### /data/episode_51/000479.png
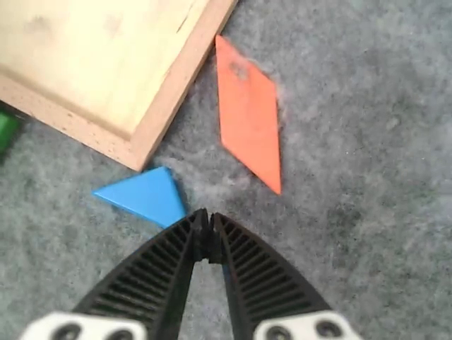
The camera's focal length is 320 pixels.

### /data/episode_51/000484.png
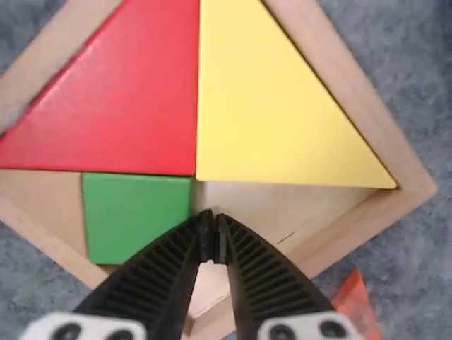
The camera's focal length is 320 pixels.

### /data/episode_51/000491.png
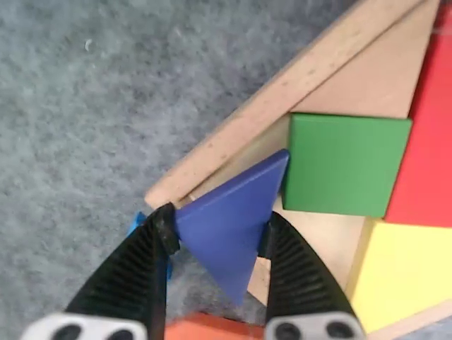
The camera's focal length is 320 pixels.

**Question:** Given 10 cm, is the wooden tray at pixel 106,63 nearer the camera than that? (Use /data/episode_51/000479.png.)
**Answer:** No.

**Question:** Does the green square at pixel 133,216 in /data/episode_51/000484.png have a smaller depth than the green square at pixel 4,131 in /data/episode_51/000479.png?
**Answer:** Yes.

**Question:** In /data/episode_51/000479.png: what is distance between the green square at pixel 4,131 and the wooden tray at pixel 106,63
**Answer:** 5.1 cm.

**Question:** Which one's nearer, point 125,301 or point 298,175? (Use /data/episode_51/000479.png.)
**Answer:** Point 125,301.

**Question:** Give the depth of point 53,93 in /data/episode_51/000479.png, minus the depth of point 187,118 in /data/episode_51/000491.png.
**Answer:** 2.4 cm.

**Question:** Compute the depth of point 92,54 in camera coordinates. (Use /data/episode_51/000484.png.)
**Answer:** 9.3 cm.

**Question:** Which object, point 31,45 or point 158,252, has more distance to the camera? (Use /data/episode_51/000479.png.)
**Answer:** Point 31,45.

